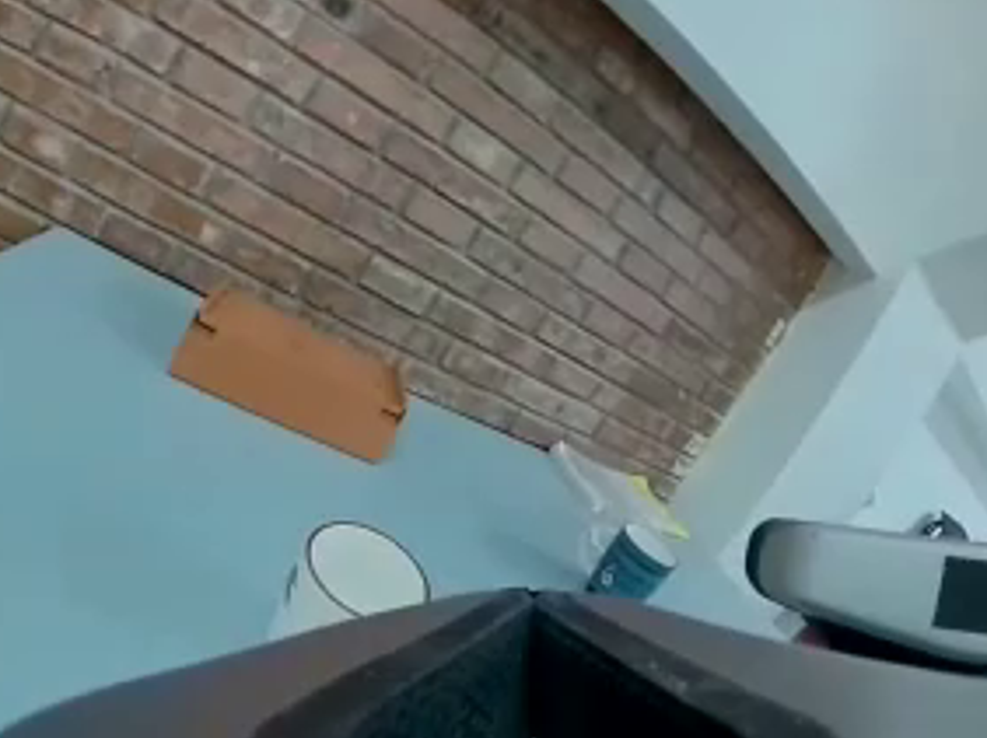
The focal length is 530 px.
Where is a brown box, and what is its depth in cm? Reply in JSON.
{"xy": [246, 355], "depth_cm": 48.7}
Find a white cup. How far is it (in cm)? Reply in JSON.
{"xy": [355, 571], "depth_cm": 29.0}
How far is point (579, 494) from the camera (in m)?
0.850
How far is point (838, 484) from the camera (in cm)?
105.5
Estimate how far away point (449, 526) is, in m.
0.549
